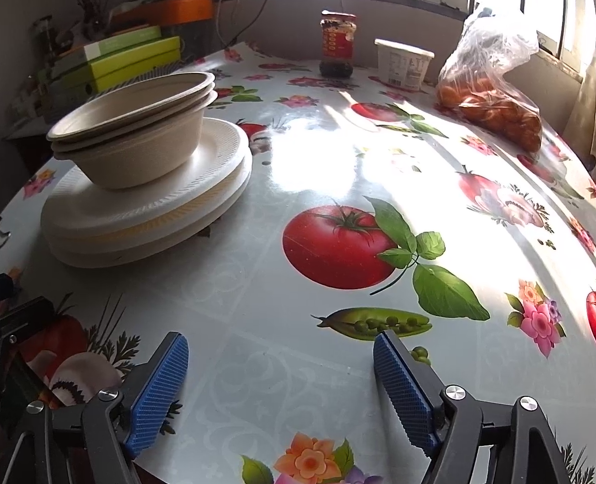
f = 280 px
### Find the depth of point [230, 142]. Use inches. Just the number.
8

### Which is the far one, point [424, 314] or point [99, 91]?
point [99, 91]

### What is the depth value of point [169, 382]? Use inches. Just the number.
3

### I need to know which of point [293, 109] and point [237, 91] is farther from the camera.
point [237, 91]

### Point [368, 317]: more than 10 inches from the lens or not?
No

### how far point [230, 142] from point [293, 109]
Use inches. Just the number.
6

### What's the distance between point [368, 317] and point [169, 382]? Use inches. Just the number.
4

